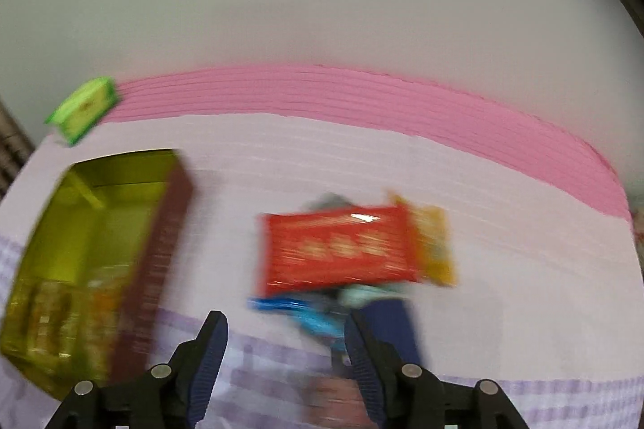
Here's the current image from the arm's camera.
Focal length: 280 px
### How much distance separates the camera from the red packet at (353, 244)? No need to be exact. Don't use digits.
seventeen centimetres

### So how long's the red packet at (353, 244)? No need to be exact. Don't use digits.
ten centimetres

